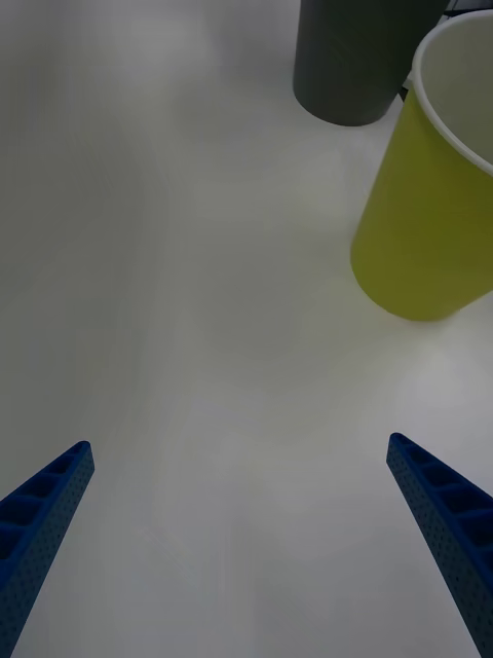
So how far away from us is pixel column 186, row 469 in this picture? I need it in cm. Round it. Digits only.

36

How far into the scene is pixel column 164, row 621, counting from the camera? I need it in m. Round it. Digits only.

0.31

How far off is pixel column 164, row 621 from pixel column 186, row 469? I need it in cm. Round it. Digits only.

12

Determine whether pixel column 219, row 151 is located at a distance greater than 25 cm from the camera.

yes

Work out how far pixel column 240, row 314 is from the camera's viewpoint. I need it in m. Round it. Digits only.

0.44

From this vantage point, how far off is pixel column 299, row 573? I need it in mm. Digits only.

349

